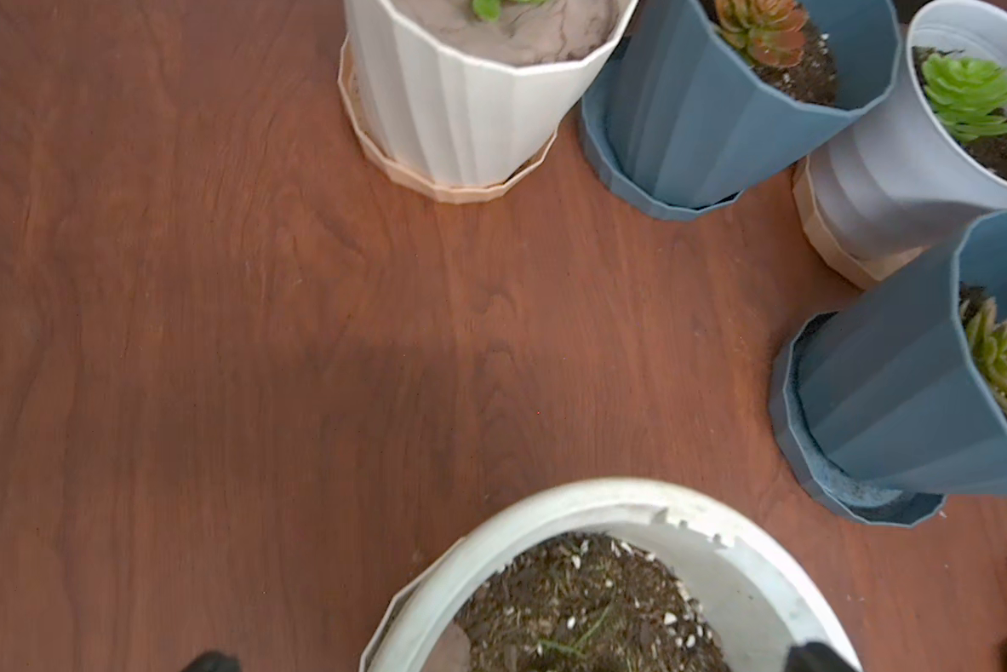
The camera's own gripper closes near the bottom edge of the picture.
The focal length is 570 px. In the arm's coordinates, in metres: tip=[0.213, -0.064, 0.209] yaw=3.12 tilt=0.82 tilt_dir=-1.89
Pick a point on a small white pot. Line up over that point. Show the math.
Small white pot: at (765, 607)
Where the gripper would land: (442, 614)
Offset right in the picture ≈ 0.111 m
Offset up in the picture ≈ -0.003 m
Picture right, in the arm's axes = (cos(yaw), sin(yaw)) = (cos(3.12), sin(3.12)) = (-1.000, 0.022)
Picture up, in the arm's axes = (-sin(yaw), cos(yaw)) = (-0.022, -1.000)
Move = offset right · picture right + offset up · picture up = 0.111 · (-1.000, 0.022) + (-0.003) · (-0.022, -1.000) = (-0.111, 0.005) m
Goal = tip + move = (0.213, -0.064) + (-0.111, 0.005) = (0.102, -0.059) m
Length of the move = √((-0.111)² + 0.005²) = 0.111 m
Lined up already (within 0.02 m)? 0.111 ≥ 0.02, so no
